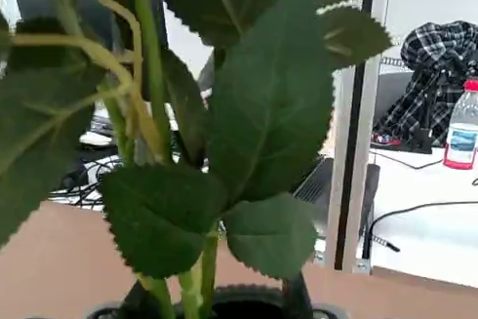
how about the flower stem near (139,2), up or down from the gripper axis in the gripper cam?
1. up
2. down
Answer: 1.
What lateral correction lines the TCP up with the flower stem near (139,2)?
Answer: 1.7 cm left
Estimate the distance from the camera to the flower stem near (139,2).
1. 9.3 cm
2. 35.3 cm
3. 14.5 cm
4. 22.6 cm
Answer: 1.
